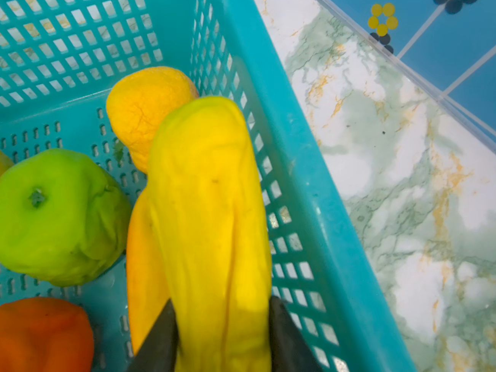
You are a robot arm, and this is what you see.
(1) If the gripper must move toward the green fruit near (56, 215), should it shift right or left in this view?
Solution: left
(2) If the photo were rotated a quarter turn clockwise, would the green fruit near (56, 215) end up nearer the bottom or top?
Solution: top
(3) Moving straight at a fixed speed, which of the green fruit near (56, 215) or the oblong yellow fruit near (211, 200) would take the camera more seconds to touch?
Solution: the green fruit
